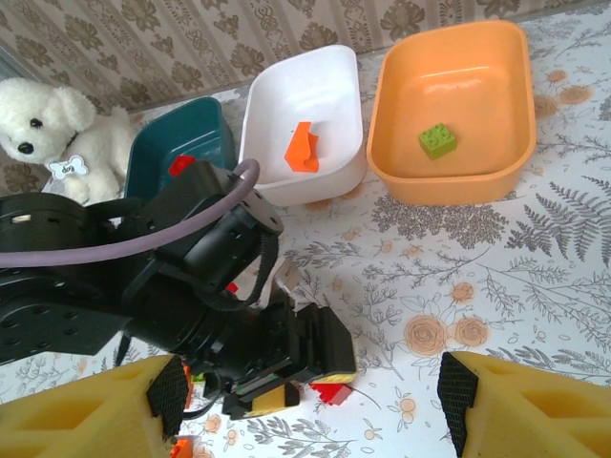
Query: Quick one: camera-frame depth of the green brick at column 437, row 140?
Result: 436 mm or so.
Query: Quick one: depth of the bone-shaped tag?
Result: 594 mm or so.
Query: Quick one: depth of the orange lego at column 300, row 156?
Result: 492 mm or so.
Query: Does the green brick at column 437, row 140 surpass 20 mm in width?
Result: yes
